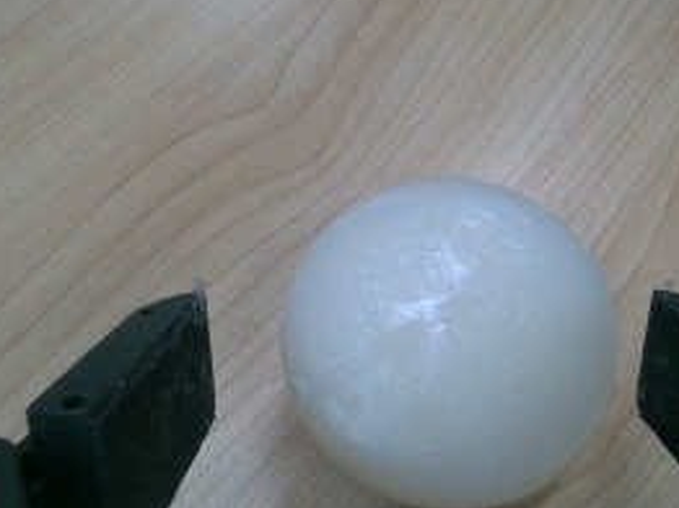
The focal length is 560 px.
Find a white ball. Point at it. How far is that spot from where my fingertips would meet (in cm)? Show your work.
Where the fingertips would meet: pixel (416, 328), depth ≈ 11.4 cm
White ball: pixel (452, 340), depth ≈ 10.1 cm
Forward = object depth - fingertip depth = 10.1 - 11.4 = -1.3 cm
Right of the fingertips ≈ 0.5 cm
Down from the fingertips ≈ 0.2 cm
Distance = √(forward² + right² + down²) = √((-1.3)² + 0.5² + 0.2²) = 1.4 cm
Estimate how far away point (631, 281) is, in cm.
14.1
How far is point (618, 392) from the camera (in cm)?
13.2
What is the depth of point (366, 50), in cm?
17.0
